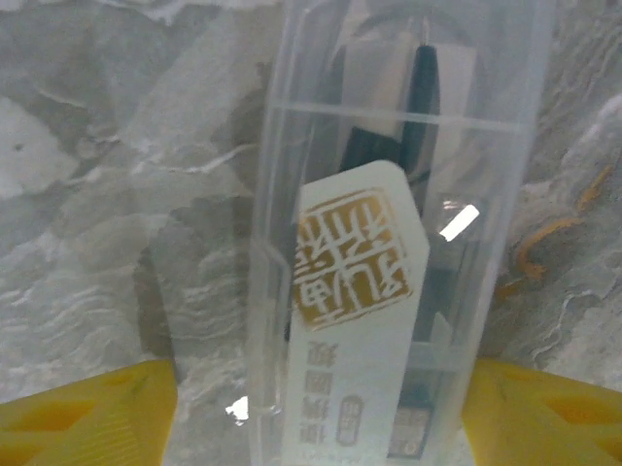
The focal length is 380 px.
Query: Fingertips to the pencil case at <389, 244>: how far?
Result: 4 cm
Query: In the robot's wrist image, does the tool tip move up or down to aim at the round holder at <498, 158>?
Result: Not found
